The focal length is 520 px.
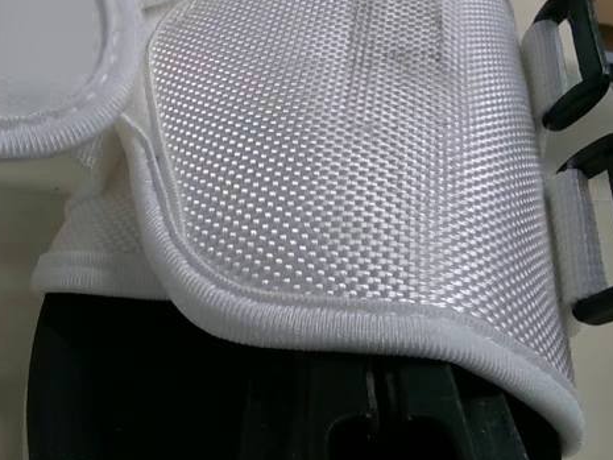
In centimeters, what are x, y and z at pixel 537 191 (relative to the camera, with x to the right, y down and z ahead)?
(4.2, -0.7, 9.4)

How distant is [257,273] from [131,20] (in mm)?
54

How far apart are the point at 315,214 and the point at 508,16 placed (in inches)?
2.80

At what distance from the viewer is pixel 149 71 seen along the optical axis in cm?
9.4

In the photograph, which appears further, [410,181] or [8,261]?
[8,261]

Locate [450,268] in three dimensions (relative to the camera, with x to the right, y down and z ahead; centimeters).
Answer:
(2.0, 0.5, 7.3)

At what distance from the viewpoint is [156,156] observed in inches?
3.39

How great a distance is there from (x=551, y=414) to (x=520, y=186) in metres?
0.037

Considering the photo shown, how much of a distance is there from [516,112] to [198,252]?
6.3 centimetres

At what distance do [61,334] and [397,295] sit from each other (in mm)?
68

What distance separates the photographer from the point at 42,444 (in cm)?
9.0

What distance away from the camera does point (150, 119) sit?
0.090 m

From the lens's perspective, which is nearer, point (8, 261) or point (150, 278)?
point (150, 278)

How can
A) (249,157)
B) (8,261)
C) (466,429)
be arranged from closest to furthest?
(466,429), (249,157), (8,261)

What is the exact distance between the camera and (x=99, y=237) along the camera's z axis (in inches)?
3.73

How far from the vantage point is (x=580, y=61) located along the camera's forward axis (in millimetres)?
106

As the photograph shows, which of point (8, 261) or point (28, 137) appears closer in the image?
point (28, 137)

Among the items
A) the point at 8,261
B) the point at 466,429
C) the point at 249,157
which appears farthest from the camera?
the point at 8,261

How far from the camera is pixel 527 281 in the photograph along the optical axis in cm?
8.1

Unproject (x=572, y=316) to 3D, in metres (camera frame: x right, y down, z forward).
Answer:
(0.045, 0.015, 0.088)

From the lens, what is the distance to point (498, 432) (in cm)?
6.2

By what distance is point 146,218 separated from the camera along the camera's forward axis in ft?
0.261

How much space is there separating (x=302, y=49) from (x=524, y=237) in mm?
50
